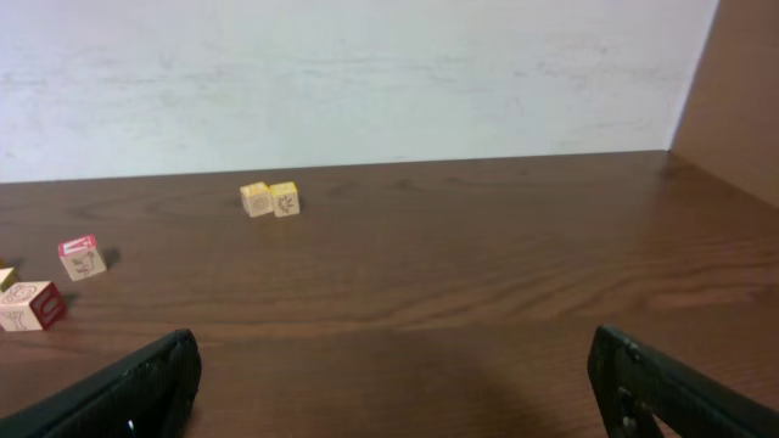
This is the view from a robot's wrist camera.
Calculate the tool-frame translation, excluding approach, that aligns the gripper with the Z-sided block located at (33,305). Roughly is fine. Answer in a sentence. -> Shift 0.29m to the left and 0.13m down.
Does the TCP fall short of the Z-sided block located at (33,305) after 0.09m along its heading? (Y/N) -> Y.
